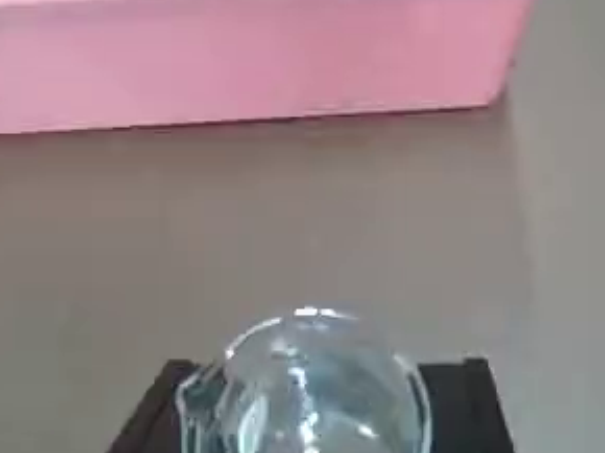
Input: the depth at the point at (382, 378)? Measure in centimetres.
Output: ~13.1cm
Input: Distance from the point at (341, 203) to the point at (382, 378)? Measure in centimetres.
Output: ~20.1cm
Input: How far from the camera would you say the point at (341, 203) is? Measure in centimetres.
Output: ~32.9cm
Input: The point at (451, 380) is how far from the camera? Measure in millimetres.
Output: ~135mm
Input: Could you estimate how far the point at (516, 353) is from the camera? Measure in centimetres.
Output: ~29.7cm
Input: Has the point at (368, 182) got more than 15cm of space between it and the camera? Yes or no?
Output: yes
